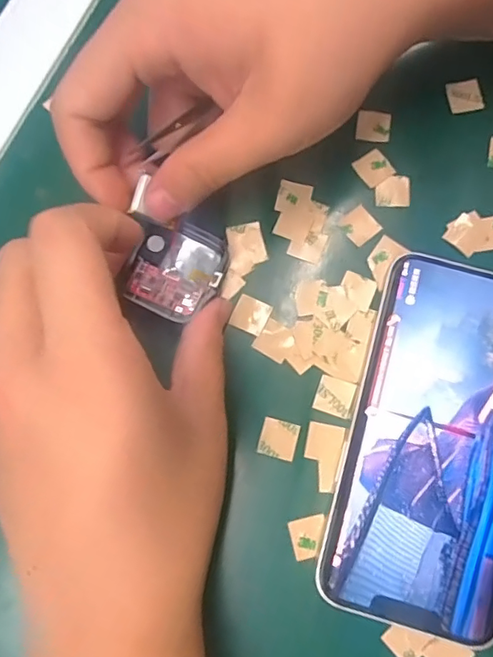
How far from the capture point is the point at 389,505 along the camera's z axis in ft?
0.66

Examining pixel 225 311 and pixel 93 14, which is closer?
pixel 225 311

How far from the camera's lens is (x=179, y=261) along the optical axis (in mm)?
224

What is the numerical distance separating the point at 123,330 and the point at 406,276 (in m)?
0.13

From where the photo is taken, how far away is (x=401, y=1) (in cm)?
16.7

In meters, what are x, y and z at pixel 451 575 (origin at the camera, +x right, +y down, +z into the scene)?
(0.077, 0.094, 0.195)

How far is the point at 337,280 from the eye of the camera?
0.23 metres

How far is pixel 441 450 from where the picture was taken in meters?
0.20

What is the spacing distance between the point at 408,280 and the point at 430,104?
0.09 m

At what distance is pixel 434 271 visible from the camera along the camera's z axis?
8.68 inches

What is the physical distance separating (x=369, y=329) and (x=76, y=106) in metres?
0.14

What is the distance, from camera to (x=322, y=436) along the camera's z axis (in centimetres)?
21.5

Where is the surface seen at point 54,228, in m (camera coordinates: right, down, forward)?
(-0.056, -0.029, 0.150)

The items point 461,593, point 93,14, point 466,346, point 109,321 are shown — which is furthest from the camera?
point 93,14

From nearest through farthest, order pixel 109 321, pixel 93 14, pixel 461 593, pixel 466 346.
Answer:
pixel 109 321, pixel 461 593, pixel 466 346, pixel 93 14

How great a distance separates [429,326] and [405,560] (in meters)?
0.09

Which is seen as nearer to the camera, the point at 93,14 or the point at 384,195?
the point at 384,195

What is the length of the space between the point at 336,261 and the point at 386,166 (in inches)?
2.03

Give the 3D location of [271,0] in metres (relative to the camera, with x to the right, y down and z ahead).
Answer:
(0.008, -0.105, 0.165)

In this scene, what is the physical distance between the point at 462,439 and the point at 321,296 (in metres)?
0.08

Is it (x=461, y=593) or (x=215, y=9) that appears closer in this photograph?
(x=215, y=9)

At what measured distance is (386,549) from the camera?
0.20m

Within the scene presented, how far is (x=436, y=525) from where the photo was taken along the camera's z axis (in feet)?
0.65
